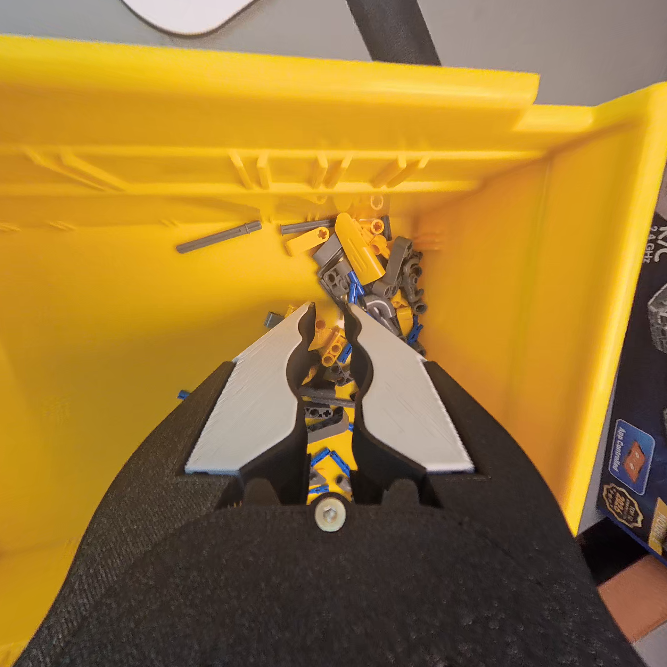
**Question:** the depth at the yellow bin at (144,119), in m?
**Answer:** about 0.058 m

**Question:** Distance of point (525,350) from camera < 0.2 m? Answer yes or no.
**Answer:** yes

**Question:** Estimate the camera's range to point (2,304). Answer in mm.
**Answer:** about 136 mm

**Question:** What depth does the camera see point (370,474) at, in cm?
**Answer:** about 7.5 cm

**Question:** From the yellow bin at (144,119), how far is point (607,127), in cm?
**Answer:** about 10.8 cm

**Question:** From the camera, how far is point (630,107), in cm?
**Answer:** about 6.5 cm

